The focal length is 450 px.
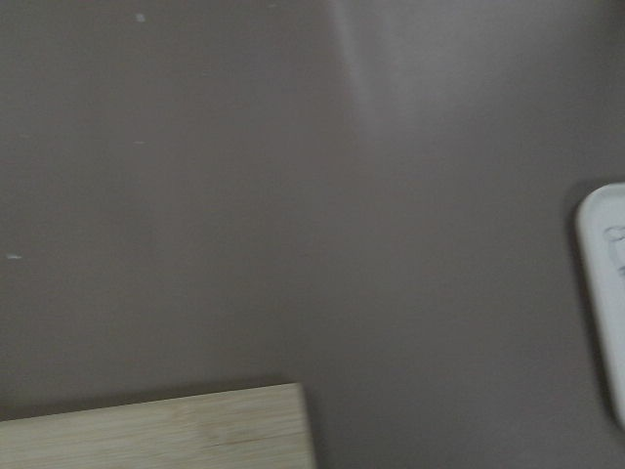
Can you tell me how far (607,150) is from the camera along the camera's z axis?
0.401 meters

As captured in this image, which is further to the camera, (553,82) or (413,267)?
(553,82)

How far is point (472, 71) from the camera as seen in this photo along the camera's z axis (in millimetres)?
400

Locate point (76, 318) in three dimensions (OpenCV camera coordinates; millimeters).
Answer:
(-179, 61, 345)

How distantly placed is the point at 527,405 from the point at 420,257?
0.146 meters

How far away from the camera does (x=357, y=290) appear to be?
0.367 meters

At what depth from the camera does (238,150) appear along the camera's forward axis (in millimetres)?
373

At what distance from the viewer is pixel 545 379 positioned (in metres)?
0.368

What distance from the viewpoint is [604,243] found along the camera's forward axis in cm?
38.7

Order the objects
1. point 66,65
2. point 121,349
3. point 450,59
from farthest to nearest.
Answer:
point 450,59 → point 66,65 → point 121,349

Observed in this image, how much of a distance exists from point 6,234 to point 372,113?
12.07 inches

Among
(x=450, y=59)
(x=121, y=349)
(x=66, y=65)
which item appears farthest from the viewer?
(x=450, y=59)

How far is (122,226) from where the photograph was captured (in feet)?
1.169

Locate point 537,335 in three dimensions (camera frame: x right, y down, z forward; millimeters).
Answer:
(184, 81, 372)

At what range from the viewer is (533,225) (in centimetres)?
38.5

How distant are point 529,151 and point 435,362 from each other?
7.81 inches

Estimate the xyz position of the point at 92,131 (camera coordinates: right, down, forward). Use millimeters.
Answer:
(-177, -85, 364)

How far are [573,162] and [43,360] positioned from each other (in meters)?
0.461

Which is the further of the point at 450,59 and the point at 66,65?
the point at 450,59

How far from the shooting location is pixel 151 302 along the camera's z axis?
1.153 feet

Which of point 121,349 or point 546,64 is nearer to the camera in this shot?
point 121,349

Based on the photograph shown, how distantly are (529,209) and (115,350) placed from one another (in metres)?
0.354

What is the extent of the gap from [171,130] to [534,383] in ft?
1.179
